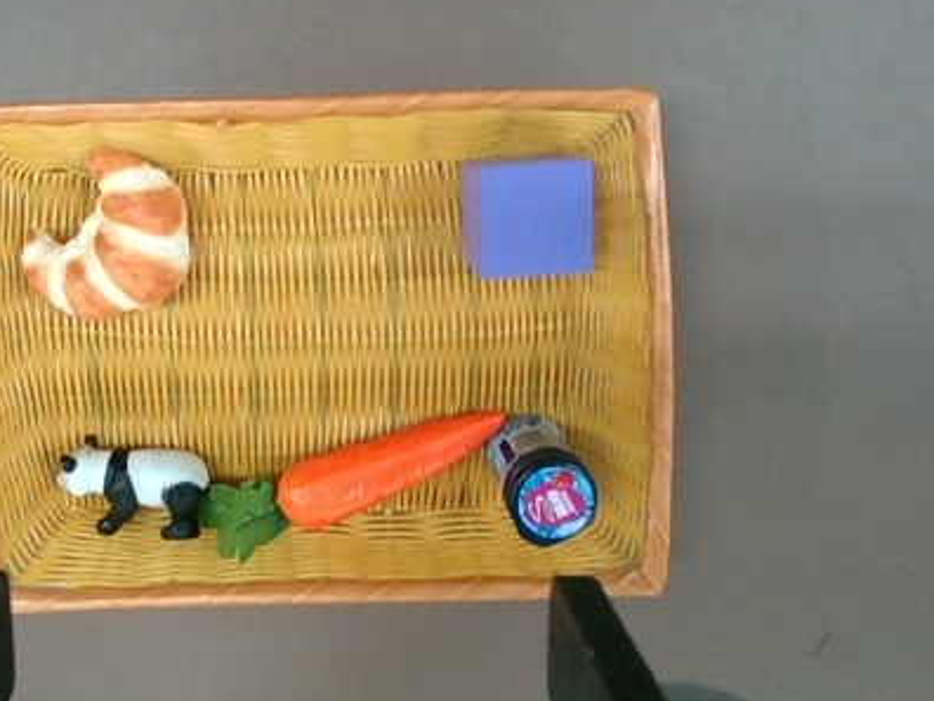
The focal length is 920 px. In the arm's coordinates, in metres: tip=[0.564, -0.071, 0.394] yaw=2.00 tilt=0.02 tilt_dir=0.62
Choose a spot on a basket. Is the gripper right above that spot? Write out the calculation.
Basket: at (333, 322)
Spot straight below the gripper: (318, 315)
Offset right in the picture: about 0.009 m
Offset up in the picture: about -0.004 m
Picture right, in the arm's axes = (cos(yaw), sin(yaw)) = (cos(2.00), sin(2.00)) = (-0.416, 0.909)
Picture up, in the arm's axes = (-sin(yaw), cos(yaw)) = (-0.909, -0.416)
Move = offset right * picture right + offset up * picture up = 0.009 * (-0.416, 0.909) + (-0.004) * (-0.909, -0.416) = (0.000, 0.010) m
Goal = tip + move = (0.564, -0.071) + (0.000, 0.010) = (0.564, -0.061) m
Length of the move = sqrt(0.000^2 + 0.010^2) = 0.010 m
Lined up (within 0.02 m)? 0.010 < 0.02, so yes
